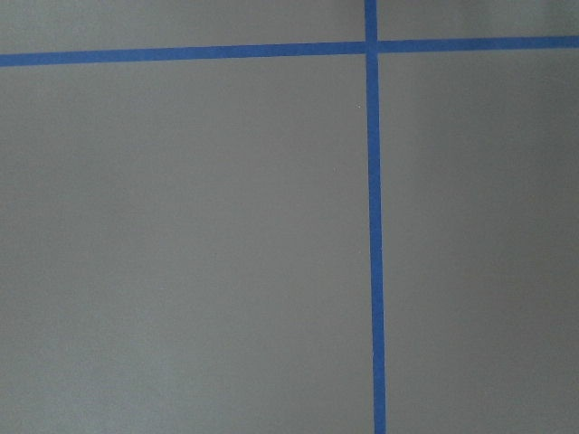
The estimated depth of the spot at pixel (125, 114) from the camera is 13.9 in.
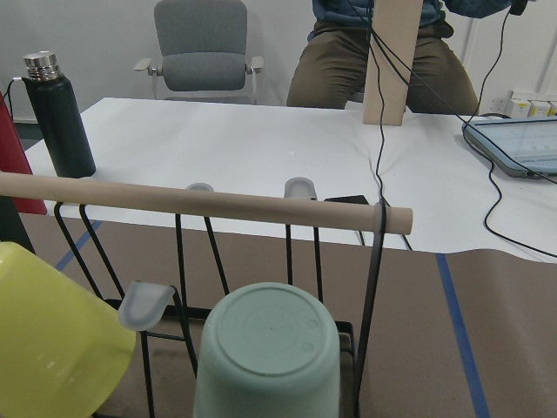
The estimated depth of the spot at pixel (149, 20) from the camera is 85.5 in.
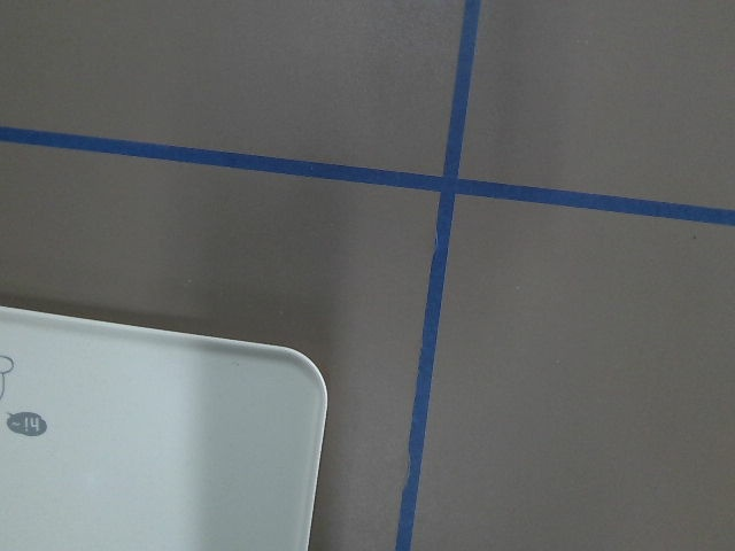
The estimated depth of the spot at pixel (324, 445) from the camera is 14.1 in.
